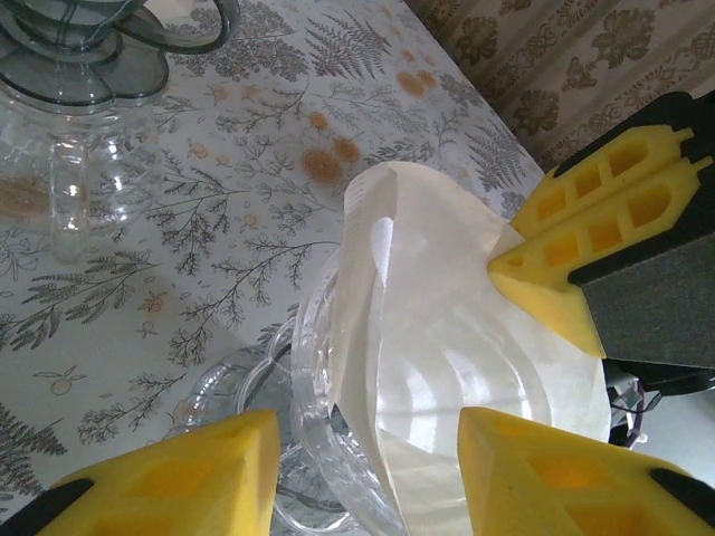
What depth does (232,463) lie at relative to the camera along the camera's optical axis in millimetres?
68

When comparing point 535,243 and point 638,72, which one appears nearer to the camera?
point 535,243

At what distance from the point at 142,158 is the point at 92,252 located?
82 millimetres

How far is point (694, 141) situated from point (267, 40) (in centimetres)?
41.9

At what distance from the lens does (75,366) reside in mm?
231

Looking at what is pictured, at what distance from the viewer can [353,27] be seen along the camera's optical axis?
0.525 meters

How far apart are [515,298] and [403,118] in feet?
1.318

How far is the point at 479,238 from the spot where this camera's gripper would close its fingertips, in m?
0.067

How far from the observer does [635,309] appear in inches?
4.29

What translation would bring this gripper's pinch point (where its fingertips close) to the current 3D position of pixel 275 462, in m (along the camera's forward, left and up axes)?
(-0.004, 0.020, -0.006)

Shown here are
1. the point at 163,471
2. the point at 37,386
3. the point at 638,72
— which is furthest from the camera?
the point at 638,72

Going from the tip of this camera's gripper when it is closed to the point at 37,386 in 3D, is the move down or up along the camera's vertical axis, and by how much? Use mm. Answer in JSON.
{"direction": "down", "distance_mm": 26}

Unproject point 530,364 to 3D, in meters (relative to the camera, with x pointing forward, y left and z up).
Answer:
(0.143, -0.056, -0.032)

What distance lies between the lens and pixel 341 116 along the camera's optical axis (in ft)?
1.435

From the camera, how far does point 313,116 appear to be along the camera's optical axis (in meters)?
0.416

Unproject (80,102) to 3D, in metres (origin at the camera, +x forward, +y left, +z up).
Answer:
(0.186, 0.121, 0.072)

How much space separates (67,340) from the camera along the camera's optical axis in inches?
9.24

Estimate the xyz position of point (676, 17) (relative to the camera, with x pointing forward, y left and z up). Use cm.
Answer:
(50.1, -36.6, 29.2)

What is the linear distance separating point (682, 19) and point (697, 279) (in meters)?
0.577

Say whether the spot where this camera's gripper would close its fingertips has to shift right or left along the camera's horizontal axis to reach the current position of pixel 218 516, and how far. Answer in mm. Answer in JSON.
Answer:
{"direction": "left", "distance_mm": 21}

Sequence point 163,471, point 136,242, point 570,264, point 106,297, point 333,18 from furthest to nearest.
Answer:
1. point 333,18
2. point 136,242
3. point 106,297
4. point 570,264
5. point 163,471

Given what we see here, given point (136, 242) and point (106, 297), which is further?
point (136, 242)

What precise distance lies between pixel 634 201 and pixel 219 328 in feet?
0.792

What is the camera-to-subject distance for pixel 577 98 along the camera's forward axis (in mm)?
602

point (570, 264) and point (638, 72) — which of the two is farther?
point (638, 72)

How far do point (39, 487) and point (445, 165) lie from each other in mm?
442

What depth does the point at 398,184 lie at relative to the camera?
116 millimetres
